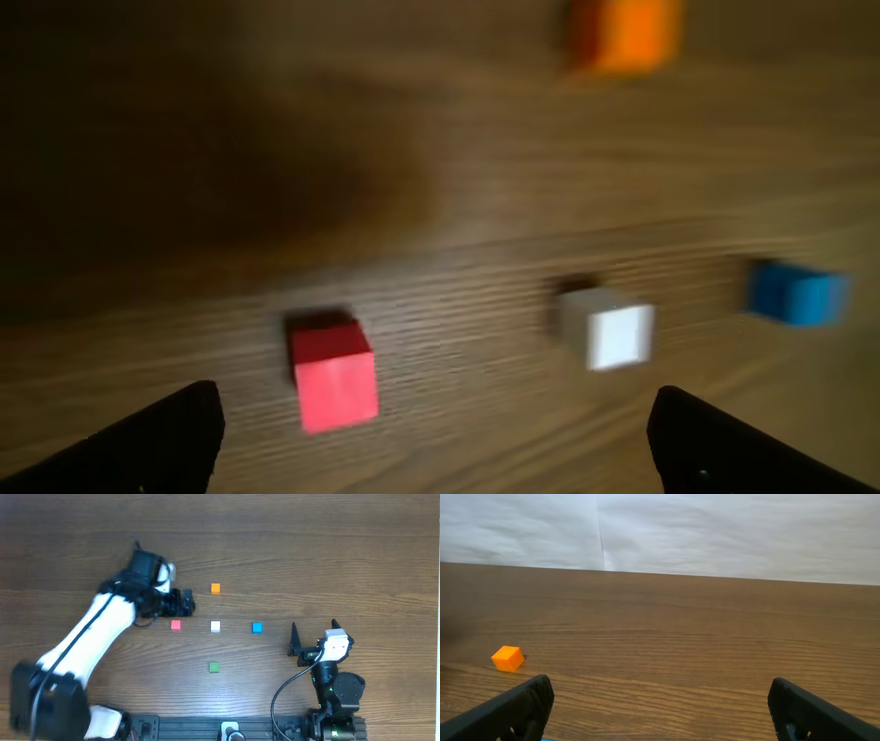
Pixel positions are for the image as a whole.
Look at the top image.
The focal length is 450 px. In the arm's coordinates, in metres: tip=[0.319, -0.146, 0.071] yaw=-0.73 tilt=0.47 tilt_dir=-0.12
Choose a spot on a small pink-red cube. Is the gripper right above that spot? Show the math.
Small pink-red cube: pixel (332, 374)
Going straight down, the gripper lands at: (364, 302)
Error right in the picture ≈ -0.014 m
Error up in the picture ≈ -0.014 m
Picture right, in the arm's axes = (cos(yaw), sin(yaw)) = (cos(-0.73), sin(-0.73)) = (0.745, -0.667)
Picture up, in the arm's axes = (-sin(yaw), cos(yaw)) = (0.667, 0.745)
Move = error right × picture right + error up × picture up = -0.014 × (0.745, -0.667) + (-0.014) × (0.667, 0.745) = (-0.020, -0.001) m
Goal = tip + move = (0.319, -0.146) + (-0.020, -0.001) = (0.299, -0.147) m
Distance to move = √((-0.020)² + (-0.001)²) = 0.02002 m
Lined up (within 0.02 m)? 0.02002 ≥ 0.02, so no
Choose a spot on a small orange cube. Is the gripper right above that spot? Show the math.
Small orange cube: pixel (626, 32)
Going straight down, the gripper lands at: (364, 302)
Error right in the picture ≈ 0.090 m
Error up in the picture ≈ 0.097 m
Picture right, in the arm's axes = (cos(yaw), sin(yaw)) = (cos(-0.73), sin(-0.73)) = (0.745, -0.667)
Picture up, in the arm's axes = (-sin(yaw), cos(yaw)) = (0.667, 0.745)
Move = error right × picture right + error up × picture up = 0.090 × (0.745, -0.667) + 0.097 × (0.667, 0.745) = (0.132, 0.012) m
Goal = tip + move = (0.319, -0.146) + (0.132, 0.012) = (0.451, -0.134) m
Distance to move = √(0.132² + 0.012²) = 0.133 m
Lined up (within 0.02 m)? 0.133 ≥ 0.02, so no
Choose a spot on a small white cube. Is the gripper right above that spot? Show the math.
Small white cube: pixel (607, 326)
Going straight down, the gripper lands at: (364, 302)
Error right in the picture ≈ 0.092 m
Error up in the picture ≈ -0.011 m
Picture right, in the arm's axes = (cos(yaw), sin(yaw)) = (cos(-0.73), sin(-0.73)) = (0.745, -0.667)
Picture up, in the arm's axes = (-sin(yaw), cos(yaw)) = (0.667, 0.745)
Move = error right × picture right + error up × picture up = 0.092 × (0.745, -0.667) + (-0.011) × (0.667, 0.745) = (0.061, -0.070) m
Goal = tip + move = (0.319, -0.146) + (0.061, -0.070) = (0.380, -0.216) m
Distance to move = √(0.061² + (-0.070)²) = 0.093 m
Lined up (within 0.02 m)? 0.093 ≥ 0.02, so no
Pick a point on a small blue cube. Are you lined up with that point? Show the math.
Small blue cube: pixel (795, 292)
Going straight down, the gripper lands at: (364, 302)
Error right in the picture ≈ 0.213 m
Error up in the picture ≈ -0.012 m, ignoring height (the point only appears above the landing spot because of the viewpoint)
Picture right, in the arm's axes = (cos(yaw), sin(yaw)) = (cos(-0.73), sin(-0.73)) = (0.745, -0.667)
Picture up, in the arm's axes = (-sin(yaw), cos(yaw)) = (0.667, 0.745)
Move = error right × picture right + error up × picture up = 0.213 × (0.745, -0.667) + (-0.012) × (0.667, 0.745) = (0.151, -0.151) m
Goal = tip + move = (0.319, -0.146) + (0.151, -0.151) = (0.470, -0.297) m
Distance to move = √(0.151² + (-0.151)²) = 0.214 m
Lined up (within 0.02 m)? 0.214 ≥ 0.02, so no
